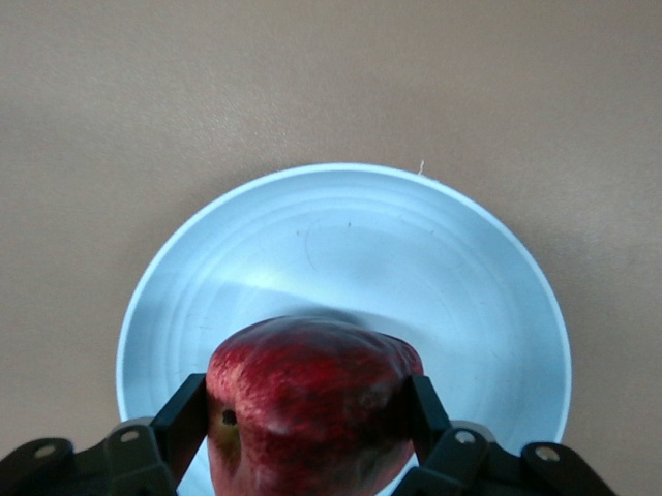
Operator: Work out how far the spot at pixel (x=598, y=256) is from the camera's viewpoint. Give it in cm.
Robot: approx. 19.2 centimeters
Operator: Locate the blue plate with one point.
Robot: (x=414, y=259)
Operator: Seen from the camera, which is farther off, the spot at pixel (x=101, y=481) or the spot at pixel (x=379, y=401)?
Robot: the spot at pixel (x=379, y=401)
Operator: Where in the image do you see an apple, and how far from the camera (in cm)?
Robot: (x=310, y=399), 11.5 centimeters
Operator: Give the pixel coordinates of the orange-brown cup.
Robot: not in view
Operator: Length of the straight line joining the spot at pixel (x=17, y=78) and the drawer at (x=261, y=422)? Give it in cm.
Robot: not found
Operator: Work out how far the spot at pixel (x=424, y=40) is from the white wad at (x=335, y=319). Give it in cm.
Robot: white wad not visible
